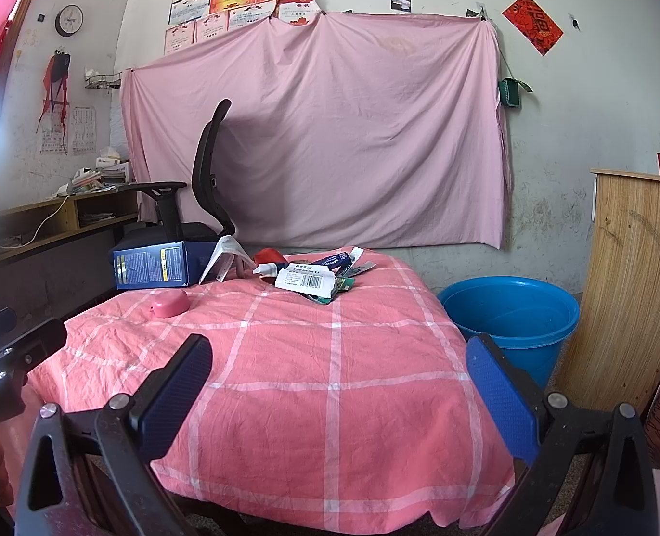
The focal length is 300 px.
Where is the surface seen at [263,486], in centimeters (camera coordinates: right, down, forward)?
(-4.3, 14.2, 14.9)

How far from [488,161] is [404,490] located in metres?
1.32

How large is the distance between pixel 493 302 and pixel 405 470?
0.49 m

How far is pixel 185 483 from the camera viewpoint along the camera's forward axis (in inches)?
6.32

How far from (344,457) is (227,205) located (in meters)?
1.29

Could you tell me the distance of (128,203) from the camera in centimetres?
116.5

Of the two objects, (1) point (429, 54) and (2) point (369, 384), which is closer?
(2) point (369, 384)

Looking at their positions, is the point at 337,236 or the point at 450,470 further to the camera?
the point at 337,236

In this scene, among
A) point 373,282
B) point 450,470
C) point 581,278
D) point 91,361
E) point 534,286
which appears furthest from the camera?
point 581,278

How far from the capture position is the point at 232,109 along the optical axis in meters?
1.15

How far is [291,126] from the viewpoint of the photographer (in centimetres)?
117.1

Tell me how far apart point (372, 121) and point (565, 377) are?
1240mm

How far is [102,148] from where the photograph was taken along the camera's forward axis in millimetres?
1213

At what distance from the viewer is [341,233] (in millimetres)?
1284

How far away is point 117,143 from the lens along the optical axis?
125.0 centimetres

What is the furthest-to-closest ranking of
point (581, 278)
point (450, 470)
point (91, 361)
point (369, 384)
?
point (581, 278) → point (91, 361) → point (369, 384) → point (450, 470)

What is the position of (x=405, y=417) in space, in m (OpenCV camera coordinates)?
(0.051, 0.103, 0.179)

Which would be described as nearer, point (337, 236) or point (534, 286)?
point (534, 286)

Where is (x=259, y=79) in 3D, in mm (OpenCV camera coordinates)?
(-321, -841, 1104)

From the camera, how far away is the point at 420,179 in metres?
1.18

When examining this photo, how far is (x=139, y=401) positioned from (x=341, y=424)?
0.15 meters

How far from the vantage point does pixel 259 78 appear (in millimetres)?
1103

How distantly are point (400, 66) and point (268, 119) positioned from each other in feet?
2.08
